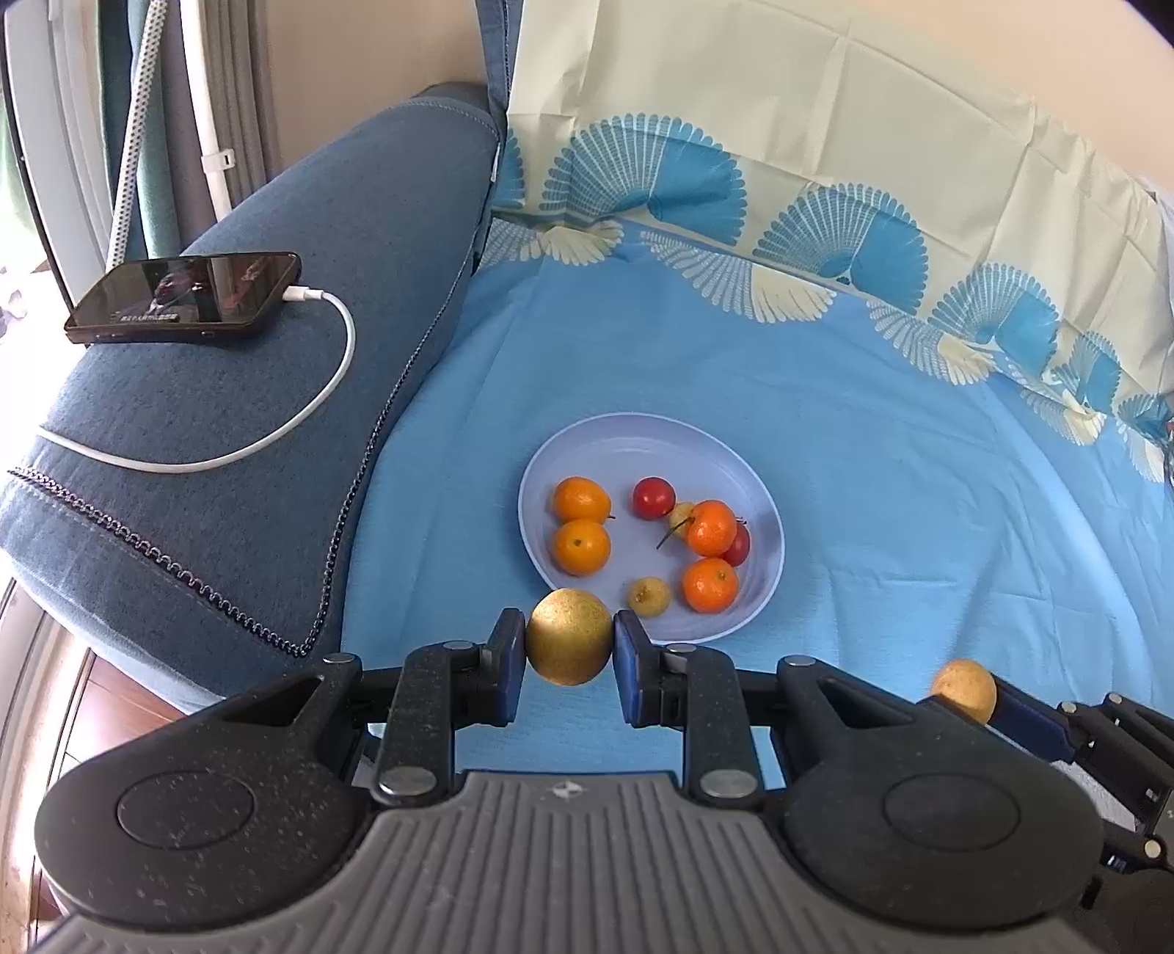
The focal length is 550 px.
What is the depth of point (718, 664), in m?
0.096
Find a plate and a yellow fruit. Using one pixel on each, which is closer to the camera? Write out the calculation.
Plate: pixel (617, 452), depth: about 41.9 cm
Yellow fruit: pixel (569, 634), depth: about 13.0 cm
Comparison: 13.0 < 41.9
Closer: yellow fruit
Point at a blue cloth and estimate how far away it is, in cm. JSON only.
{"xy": [943, 521], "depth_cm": 44.1}
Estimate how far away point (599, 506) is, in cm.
36.8
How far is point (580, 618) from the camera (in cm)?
13.2
